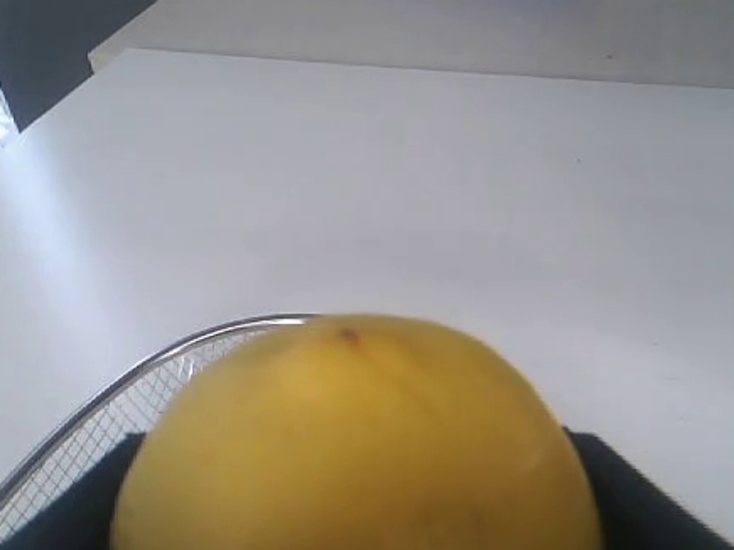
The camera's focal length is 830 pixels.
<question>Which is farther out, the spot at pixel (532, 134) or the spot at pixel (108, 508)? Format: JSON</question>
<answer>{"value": "spot at pixel (532, 134)"}</answer>
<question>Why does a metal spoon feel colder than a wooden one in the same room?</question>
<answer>Metal conducts heat away from your hand faster than wood does.</answer>
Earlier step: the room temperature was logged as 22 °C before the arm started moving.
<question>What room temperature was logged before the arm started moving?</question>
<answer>22 °C</answer>
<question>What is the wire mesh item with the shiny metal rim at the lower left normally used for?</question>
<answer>Holding or draining food</answer>
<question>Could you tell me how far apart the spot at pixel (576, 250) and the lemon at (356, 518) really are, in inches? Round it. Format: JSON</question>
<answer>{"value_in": 20}</answer>
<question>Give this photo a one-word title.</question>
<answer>Fruit</answer>
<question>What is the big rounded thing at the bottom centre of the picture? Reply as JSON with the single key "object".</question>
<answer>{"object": "yellow fruit"}</answer>
